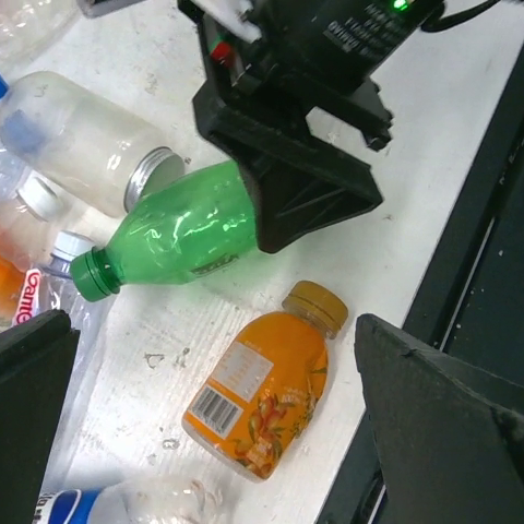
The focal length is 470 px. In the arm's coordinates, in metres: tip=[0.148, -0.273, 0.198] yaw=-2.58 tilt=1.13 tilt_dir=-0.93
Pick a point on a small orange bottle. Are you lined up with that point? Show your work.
Small orange bottle: pixel (259, 399)
Where the gripper would land, going straight down: (256, 349)
Gap right in the image ~ 0.002 m
Gap up in the image ~ -0.027 m
Image right, in the arm's axes = (cos(yaw), sin(yaw)) = (cos(-2.58), sin(-2.58)) = (-0.846, -0.533)
Image up, in the arm's axes = (-sin(yaw), cos(yaw)) = (0.533, -0.846)
Move = gap right * image right + gap up * image up = 0.002 * (-0.846, -0.533) + (-0.027) * (0.533, -0.846) = (-0.016, 0.022) m
New position = tip + move = (0.148, -0.273) + (-0.016, 0.022) = (0.132, -0.251) m
Length of the move = sqrt((-0.016)**2 + 0.022**2) = 0.027 m
Lined up (within 0.02 m)? 0.027 >= 0.02, so no
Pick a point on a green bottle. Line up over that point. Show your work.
Green bottle: pixel (188, 229)
Where the gripper would land, going straight down: (256, 349)
Gap right in the image ~ -0.036 m
Gap up in the image ~ 0.066 m
Image right, in the arm's axes = (cos(yaw), sin(yaw)) = (cos(-2.58), sin(-2.58)) = (-0.846, -0.533)
Image up, in the arm's axes = (-sin(yaw), cos(yaw)) = (0.533, -0.846)
Move = gap right * image right + gap up * image up = -0.036 * (-0.846, -0.533) + 0.066 * (0.533, -0.846) = (0.066, -0.037) m
New position = tip + move = (0.148, -0.273) + (0.066, -0.037) = (0.214, -0.310) m
Length of the move = sqrt(0.066**2 + (-0.037)**2) = 0.076 m
Lined up before moving (within 0.02 m)? 0.076 >= 0.02, so no
